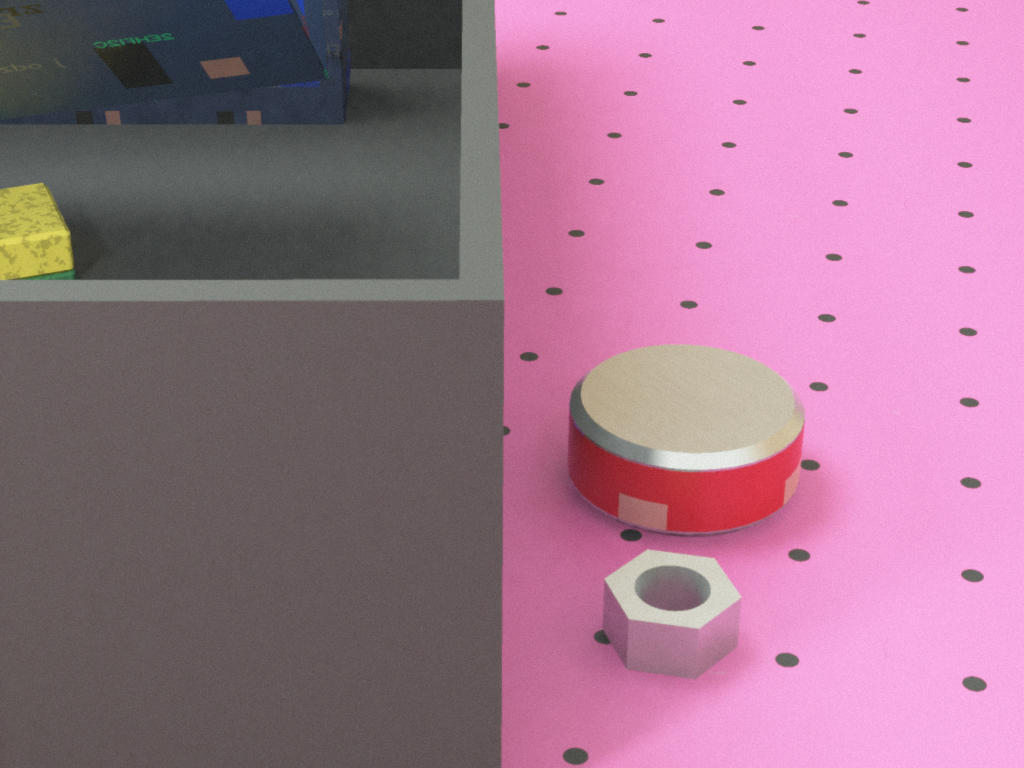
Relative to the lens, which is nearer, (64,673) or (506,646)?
(64,673)

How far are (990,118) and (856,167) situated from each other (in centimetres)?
10.4

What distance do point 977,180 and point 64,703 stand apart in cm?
57.5

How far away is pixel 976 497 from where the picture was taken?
69.6 centimetres

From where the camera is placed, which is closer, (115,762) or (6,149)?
(115,762)

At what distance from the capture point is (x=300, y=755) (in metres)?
0.534

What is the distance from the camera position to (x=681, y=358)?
0.712 meters

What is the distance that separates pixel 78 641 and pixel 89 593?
17 millimetres

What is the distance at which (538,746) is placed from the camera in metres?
0.577

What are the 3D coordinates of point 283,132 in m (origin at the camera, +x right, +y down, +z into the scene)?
(-0.117, -0.129, 0.975)

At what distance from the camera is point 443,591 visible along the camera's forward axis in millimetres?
506

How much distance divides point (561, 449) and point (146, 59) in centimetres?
24.0

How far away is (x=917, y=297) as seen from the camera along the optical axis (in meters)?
0.831

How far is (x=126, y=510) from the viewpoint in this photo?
0.491 metres

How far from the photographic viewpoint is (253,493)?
1.605ft

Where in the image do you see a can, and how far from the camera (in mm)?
[685, 440], 662 mm

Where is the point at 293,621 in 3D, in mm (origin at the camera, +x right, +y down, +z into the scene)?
(-58, 64, 510)

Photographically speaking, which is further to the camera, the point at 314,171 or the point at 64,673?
the point at 314,171
